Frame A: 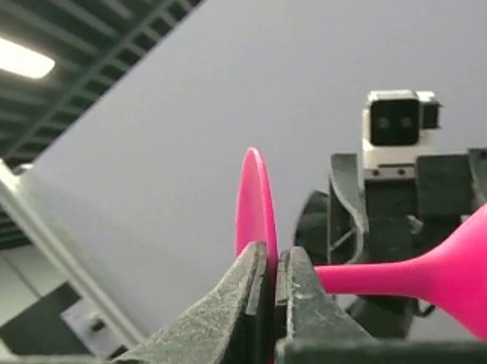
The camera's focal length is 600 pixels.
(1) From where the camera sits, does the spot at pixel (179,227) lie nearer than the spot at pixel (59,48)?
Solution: Yes.
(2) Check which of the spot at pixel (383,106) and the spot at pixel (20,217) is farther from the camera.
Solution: The spot at pixel (20,217).
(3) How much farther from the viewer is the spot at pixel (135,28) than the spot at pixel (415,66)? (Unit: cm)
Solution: 301.9 centimetres.
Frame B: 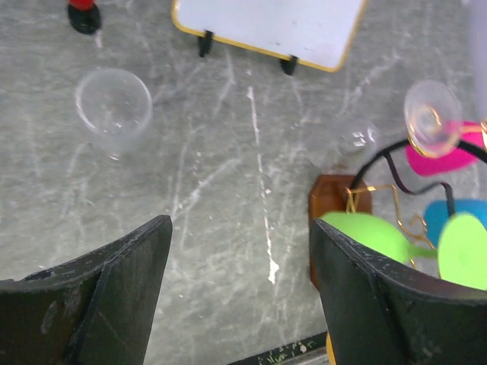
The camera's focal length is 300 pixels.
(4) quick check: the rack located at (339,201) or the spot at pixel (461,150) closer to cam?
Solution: The spot at pixel (461,150).
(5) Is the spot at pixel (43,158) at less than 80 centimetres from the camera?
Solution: Yes.
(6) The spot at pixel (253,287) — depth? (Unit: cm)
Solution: 47.2 centimetres.
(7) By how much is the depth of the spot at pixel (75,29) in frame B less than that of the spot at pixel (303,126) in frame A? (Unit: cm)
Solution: 48.3 centimetres.
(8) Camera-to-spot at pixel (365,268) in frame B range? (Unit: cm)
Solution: 8.9 centimetres.
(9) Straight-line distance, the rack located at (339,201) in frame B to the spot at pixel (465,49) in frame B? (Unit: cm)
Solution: 55.2 centimetres.
